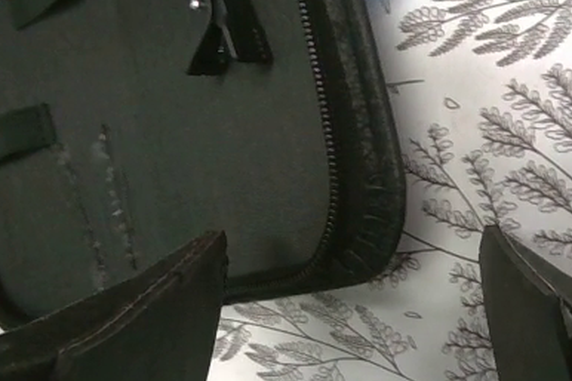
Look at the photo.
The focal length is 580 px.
Were the photo reflected across its vertical midline, where would the black pouch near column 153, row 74 end up, left or right?
Answer:
right
Hand placement for shoving the black pouch away from the gripper: right or left side of it, from the camera's view?
Answer:
right
